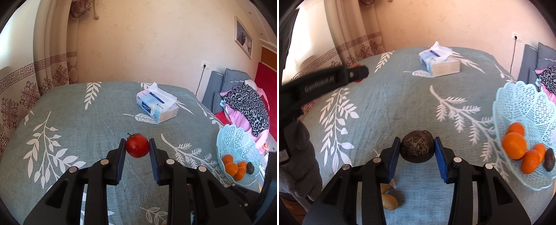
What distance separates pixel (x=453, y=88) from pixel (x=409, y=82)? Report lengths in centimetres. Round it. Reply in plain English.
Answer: The distance is about 12 centimeters.
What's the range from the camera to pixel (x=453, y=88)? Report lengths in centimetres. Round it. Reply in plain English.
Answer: Estimated at 24 centimeters.
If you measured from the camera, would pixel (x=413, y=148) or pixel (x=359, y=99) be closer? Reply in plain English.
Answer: Looks like pixel (x=413, y=148).
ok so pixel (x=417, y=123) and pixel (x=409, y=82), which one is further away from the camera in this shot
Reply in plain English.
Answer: Farther: pixel (x=409, y=82)
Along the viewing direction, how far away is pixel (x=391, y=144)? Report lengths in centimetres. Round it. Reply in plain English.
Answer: Pixel (x=391, y=144) sits about 18 centimeters away.
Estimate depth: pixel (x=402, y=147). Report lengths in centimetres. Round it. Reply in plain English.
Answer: It's 11 centimeters away.
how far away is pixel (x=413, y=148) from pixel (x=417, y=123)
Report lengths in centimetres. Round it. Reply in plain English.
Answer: 9 centimeters or so.
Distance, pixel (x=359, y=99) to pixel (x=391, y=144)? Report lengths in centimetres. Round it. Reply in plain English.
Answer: ~18 centimeters
